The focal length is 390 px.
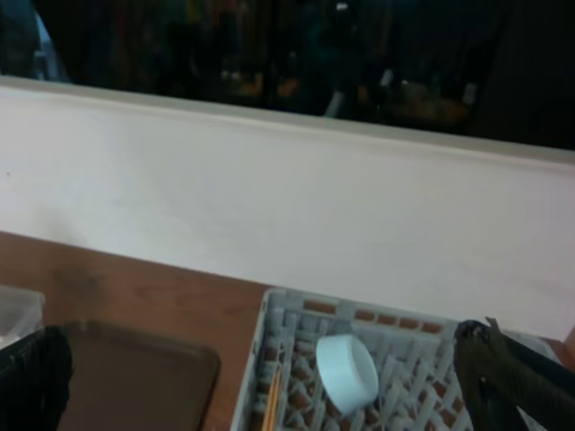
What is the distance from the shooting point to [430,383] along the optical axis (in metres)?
0.685

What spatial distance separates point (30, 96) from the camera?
2.481ft

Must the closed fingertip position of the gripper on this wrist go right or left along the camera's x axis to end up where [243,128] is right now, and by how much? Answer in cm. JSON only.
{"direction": "left", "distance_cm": 7.6}

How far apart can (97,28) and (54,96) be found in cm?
16.3

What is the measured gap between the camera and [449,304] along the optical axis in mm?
854

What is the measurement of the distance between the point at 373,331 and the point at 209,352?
0.300 metres

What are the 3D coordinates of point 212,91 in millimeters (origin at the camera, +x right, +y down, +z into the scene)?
(-152, -250, 772)

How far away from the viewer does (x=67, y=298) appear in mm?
759

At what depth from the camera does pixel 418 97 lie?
2.414ft

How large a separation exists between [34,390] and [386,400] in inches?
25.21

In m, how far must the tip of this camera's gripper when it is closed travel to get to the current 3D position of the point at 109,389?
0.624

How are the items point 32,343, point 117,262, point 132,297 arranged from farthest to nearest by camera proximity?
1. point 117,262
2. point 132,297
3. point 32,343

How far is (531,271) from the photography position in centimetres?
79.7

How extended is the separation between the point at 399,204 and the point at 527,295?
1.079 ft

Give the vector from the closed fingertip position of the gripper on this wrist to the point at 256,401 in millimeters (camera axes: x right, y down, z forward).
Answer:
(-40, 258, 514)

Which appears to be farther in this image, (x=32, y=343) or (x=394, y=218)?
(x=394, y=218)

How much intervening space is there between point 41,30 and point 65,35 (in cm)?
5.2

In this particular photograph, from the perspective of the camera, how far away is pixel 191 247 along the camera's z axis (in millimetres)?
871

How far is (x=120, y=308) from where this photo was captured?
758 millimetres

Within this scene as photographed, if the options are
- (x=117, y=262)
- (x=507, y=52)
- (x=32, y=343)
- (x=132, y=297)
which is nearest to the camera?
(x=32, y=343)

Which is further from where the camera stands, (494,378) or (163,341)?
(163,341)

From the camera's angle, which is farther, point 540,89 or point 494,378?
point 540,89

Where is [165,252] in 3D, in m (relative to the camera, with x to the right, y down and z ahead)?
(-0.284, 0.085, 0.885)

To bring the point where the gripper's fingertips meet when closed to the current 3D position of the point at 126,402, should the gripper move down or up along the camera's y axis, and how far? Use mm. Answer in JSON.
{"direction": "down", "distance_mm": 257}

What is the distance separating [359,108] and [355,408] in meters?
0.520

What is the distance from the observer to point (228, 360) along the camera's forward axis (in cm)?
68.6

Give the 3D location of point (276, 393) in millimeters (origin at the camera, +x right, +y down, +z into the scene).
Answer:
(-19, 284, 621)
